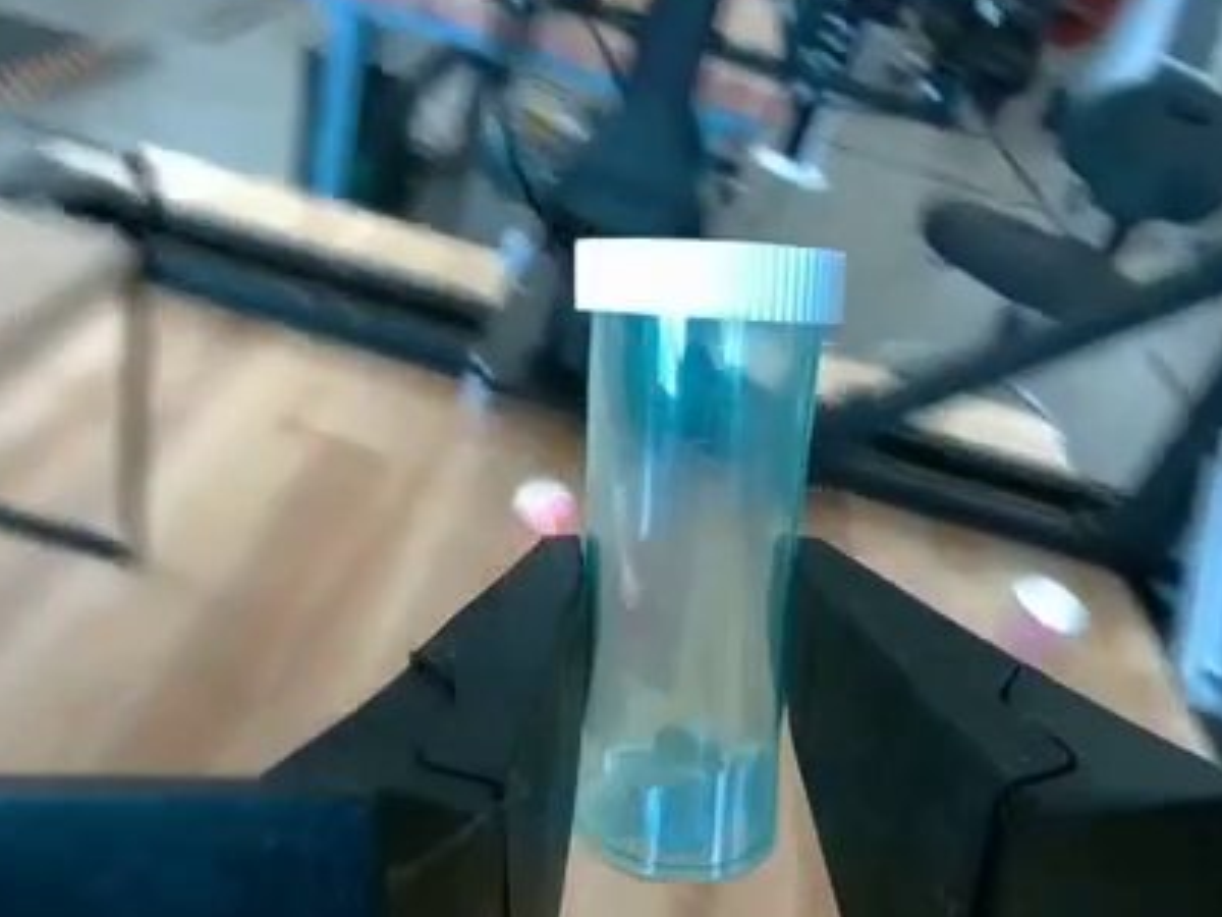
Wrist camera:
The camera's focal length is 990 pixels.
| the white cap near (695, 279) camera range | 9 cm |
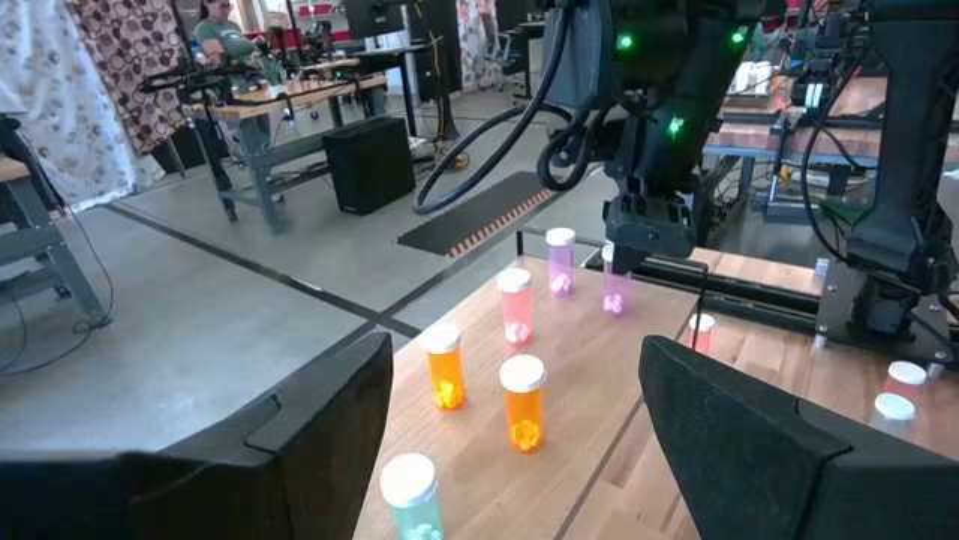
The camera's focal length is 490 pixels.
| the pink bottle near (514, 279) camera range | 39 cm |
